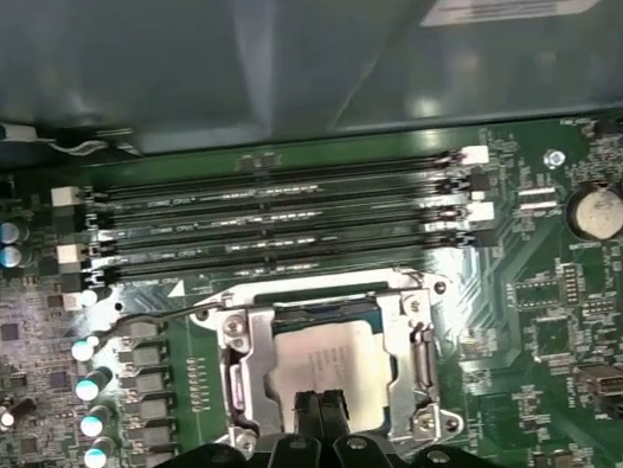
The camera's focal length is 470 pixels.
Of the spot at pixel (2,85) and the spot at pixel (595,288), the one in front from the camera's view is the spot at pixel (2,85).
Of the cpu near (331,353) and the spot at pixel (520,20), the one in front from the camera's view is the spot at pixel (520,20).
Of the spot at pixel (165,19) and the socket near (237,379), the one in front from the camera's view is the spot at pixel (165,19).
